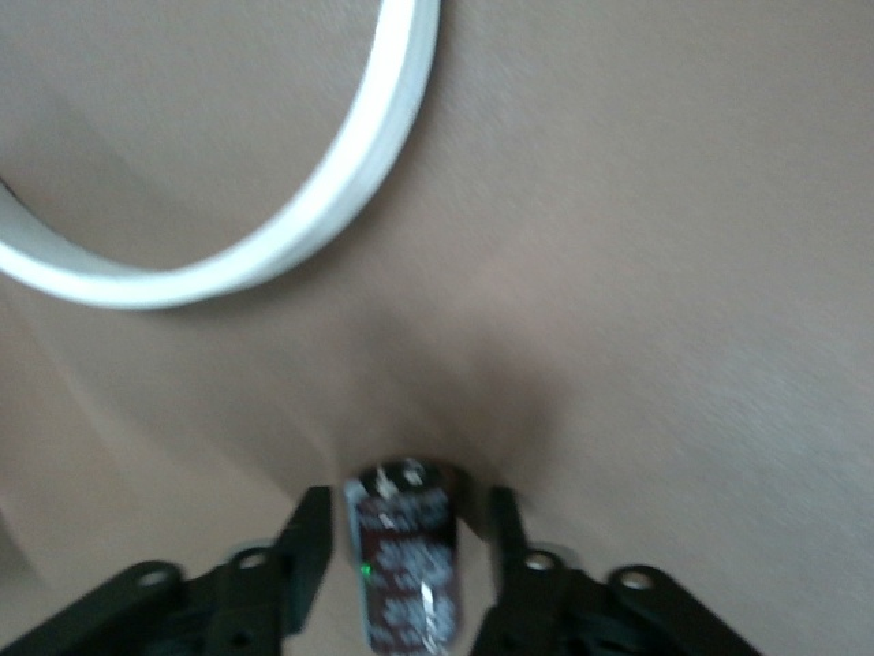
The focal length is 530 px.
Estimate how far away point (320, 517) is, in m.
0.147
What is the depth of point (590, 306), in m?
0.142
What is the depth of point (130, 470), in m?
0.178
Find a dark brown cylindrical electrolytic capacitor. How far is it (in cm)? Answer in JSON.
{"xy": [402, 499], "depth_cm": 13.5}
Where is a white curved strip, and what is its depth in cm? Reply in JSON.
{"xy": [37, 256], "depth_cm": 14.8}
